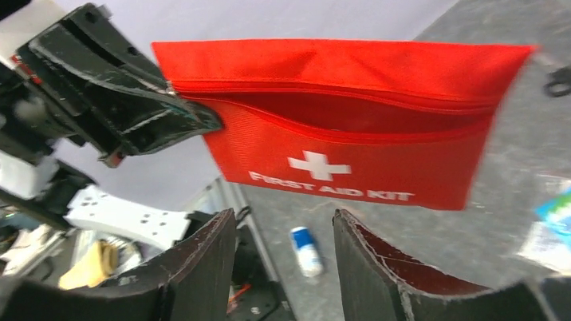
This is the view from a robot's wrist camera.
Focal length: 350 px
* **required lateral move for the white cross at (x=316, y=164):** Right.
* **the white cross at (x=316, y=164) along-axis offset from fingertips:** 57 millimetres.
